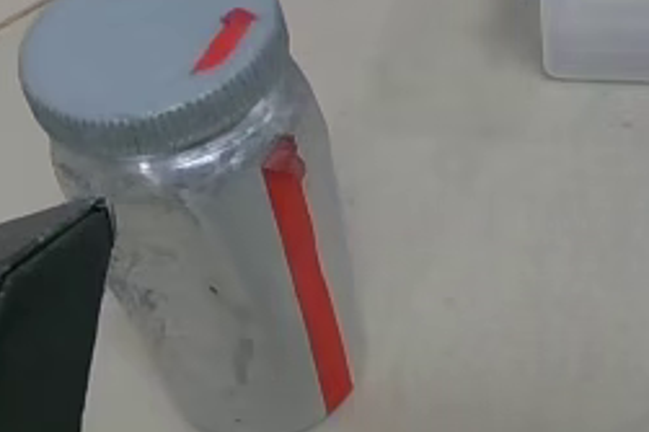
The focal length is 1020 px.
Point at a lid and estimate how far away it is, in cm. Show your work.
Position in the image: (156, 50)
Edges: (21, 79), (285, 31)
Apparent size = sqrt((285 - 21)**2 + (79 - 31)**2) = 268 px
Real size ~ 4.7 cm
Distance = focal length * real size / apparent size = 1020 * 4.7 / 268 = 17.9 cm
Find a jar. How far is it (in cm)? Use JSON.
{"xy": [174, 102], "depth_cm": 17.2}
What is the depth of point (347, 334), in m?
0.23
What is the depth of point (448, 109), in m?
0.30
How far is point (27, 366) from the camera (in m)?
0.08
